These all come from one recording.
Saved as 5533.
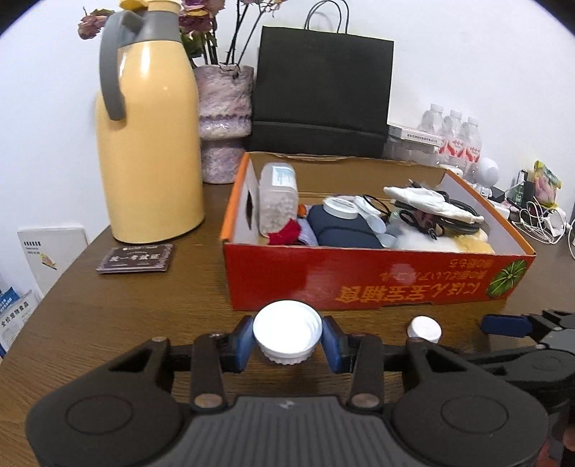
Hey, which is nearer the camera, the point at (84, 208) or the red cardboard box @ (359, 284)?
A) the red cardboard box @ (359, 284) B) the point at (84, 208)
A
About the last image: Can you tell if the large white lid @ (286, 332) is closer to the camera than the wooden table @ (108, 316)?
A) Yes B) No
A
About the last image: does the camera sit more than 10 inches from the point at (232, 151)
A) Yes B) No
A
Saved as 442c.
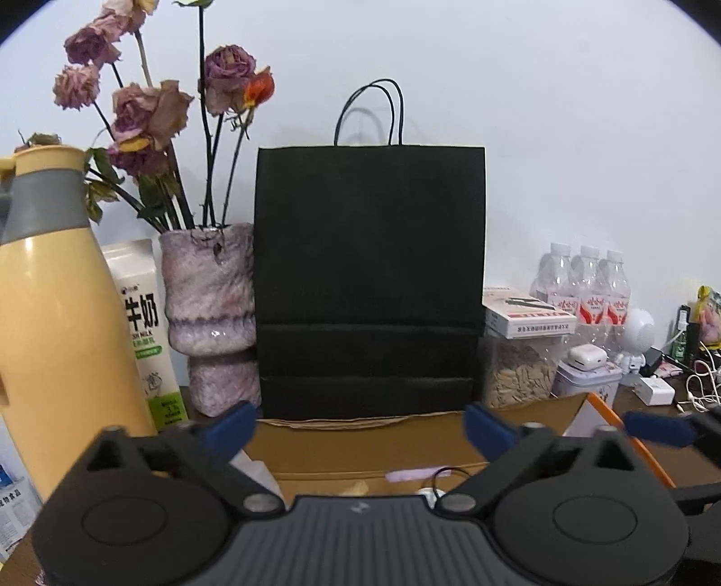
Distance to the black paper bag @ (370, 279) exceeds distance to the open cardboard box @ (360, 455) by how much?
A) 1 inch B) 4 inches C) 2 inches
B
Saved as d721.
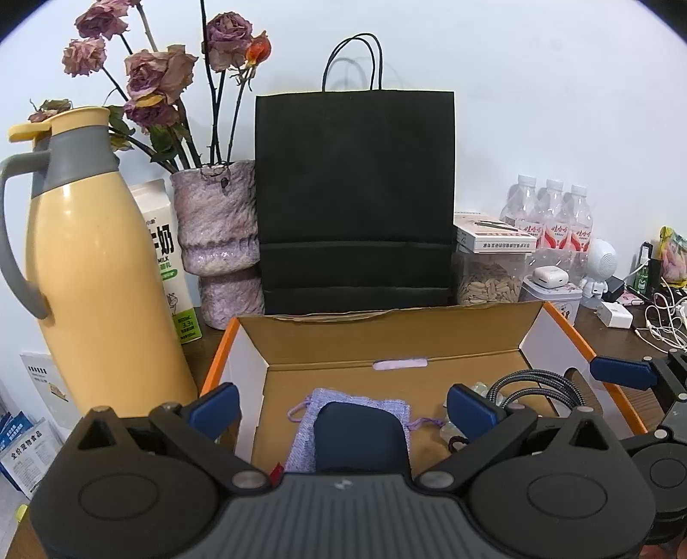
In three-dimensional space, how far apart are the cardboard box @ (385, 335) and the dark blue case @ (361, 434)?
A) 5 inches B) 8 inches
A
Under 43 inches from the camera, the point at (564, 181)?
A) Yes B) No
A
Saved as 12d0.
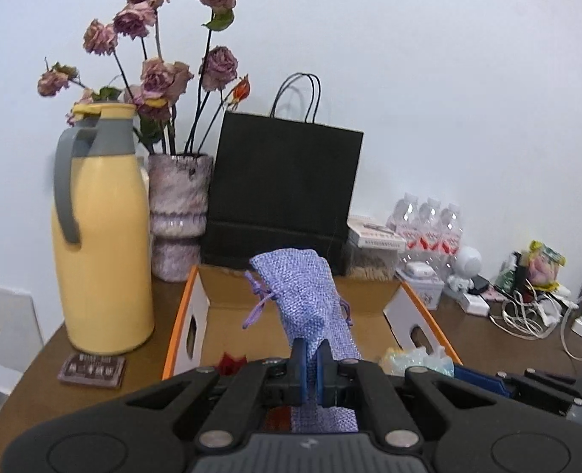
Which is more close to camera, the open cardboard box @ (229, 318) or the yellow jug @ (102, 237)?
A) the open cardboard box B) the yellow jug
B
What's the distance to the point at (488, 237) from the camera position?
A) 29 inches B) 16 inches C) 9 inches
A
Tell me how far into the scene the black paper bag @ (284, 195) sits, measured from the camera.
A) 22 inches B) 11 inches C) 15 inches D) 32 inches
A
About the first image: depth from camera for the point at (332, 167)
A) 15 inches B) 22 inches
A
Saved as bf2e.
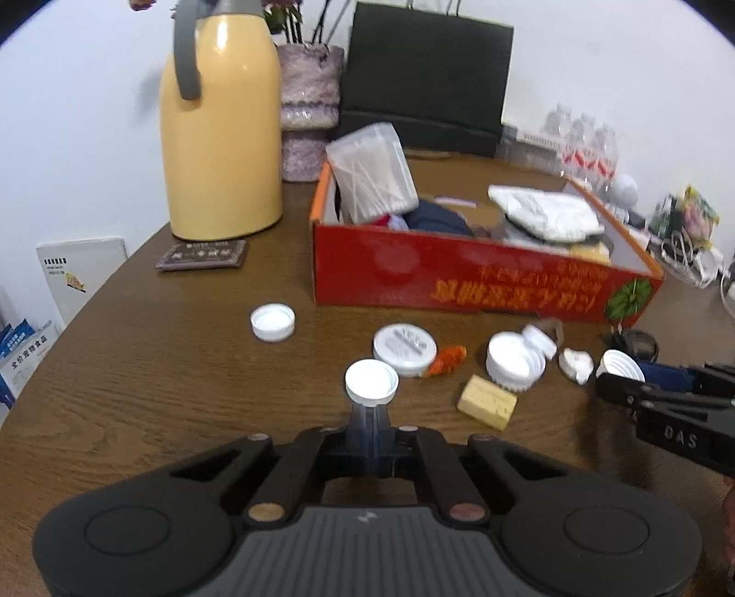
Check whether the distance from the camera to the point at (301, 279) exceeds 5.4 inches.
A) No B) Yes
B
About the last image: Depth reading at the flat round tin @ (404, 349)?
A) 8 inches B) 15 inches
A
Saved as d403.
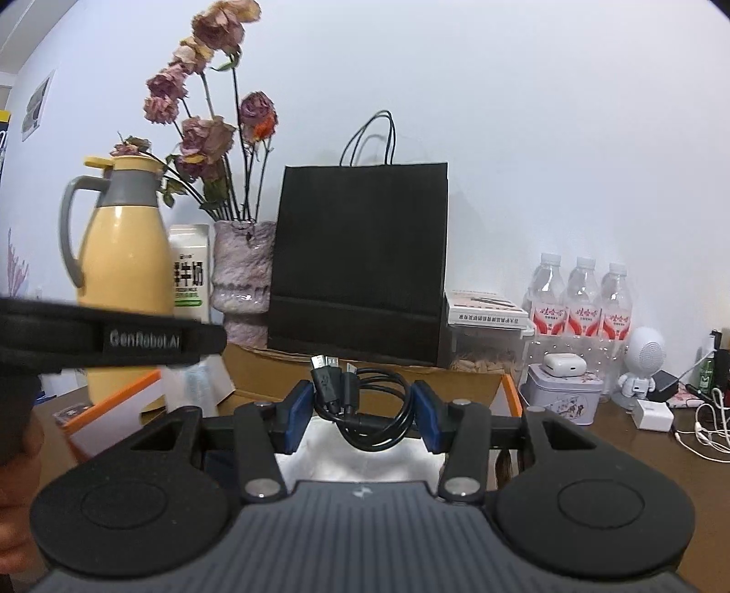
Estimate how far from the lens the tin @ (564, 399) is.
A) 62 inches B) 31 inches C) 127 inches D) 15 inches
D
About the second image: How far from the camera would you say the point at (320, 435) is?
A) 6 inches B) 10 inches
B
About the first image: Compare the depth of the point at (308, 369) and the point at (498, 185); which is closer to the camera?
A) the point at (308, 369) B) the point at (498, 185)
A
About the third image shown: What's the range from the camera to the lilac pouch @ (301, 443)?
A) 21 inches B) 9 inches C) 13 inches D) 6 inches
B
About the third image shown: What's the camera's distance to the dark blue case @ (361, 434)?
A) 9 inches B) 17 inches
A
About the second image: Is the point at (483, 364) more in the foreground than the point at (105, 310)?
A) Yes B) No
B
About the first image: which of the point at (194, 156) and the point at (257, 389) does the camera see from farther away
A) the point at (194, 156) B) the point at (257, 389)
A
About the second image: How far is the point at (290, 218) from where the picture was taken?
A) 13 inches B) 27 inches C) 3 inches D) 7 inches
A
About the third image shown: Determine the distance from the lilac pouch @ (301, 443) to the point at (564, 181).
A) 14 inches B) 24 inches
B
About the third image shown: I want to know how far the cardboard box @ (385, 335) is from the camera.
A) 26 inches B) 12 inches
B
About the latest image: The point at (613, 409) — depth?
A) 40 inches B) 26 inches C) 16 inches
C
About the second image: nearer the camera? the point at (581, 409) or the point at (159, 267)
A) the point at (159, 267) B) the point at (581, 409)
B
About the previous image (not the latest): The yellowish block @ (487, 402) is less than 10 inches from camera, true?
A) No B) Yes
B
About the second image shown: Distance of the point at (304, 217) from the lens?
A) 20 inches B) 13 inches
B
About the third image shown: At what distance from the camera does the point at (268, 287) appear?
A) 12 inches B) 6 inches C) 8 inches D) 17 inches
D
